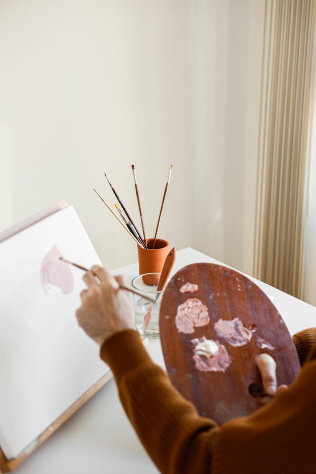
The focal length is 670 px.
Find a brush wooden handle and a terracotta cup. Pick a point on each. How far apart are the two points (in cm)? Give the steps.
Brush wooden handle: at (160, 215), depth ≈ 152.4 cm
Terracotta cup: at (152, 259), depth ≈ 154.2 cm
Difference in the image plane ≈ 10.3 cm
Depth difference = 154.2 - 152.4 = 1.8 cm
Distance = √(difference in the image plane² + depth difference²) = √(10.3² + 1.8²) = 10.5 cm
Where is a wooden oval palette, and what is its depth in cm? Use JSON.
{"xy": [235, 359], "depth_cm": 111.6}
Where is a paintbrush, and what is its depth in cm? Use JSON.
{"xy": [119, 285], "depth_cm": 110.3}
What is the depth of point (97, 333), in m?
1.055
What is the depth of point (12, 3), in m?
1.794
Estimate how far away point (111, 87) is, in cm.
209.4
